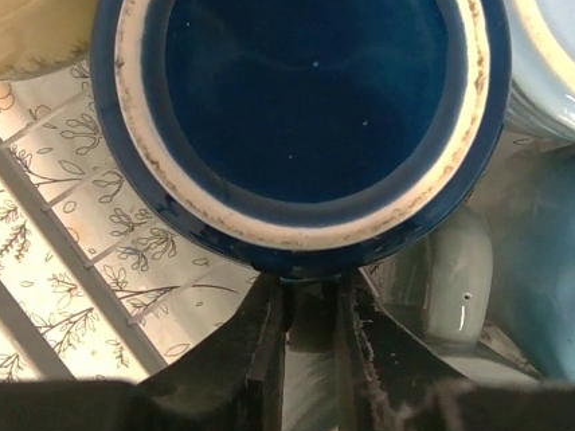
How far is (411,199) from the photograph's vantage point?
114 mm

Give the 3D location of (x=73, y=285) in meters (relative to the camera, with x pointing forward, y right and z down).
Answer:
(0.264, -0.095, 0.031)

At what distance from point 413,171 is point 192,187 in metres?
0.04

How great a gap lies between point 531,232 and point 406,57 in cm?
8.2

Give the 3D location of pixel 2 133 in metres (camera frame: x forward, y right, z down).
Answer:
(0.252, -0.122, -0.035)

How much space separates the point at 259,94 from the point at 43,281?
0.18 meters

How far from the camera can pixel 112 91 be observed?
0.11 meters

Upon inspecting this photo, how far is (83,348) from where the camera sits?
0.27m

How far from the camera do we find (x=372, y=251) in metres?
0.12

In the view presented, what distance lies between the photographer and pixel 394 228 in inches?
4.52

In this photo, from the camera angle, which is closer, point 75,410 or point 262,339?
point 75,410

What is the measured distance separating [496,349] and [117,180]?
17.3 cm

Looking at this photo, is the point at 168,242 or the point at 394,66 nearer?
the point at 394,66

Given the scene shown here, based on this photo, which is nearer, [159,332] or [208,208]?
[208,208]

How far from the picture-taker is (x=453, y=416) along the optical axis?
3.3 centimetres

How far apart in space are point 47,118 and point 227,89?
0.16 meters

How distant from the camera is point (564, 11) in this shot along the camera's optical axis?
0.427ft

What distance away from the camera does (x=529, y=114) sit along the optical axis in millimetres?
147

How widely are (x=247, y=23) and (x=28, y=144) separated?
0.17 metres

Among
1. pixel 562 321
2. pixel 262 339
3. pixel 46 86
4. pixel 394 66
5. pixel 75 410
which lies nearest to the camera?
pixel 75 410

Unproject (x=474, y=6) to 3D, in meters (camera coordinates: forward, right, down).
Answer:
(0.109, 0.036, -0.040)

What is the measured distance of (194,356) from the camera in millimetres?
89

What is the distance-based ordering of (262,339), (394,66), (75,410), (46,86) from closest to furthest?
(75,410)
(262,339)
(394,66)
(46,86)
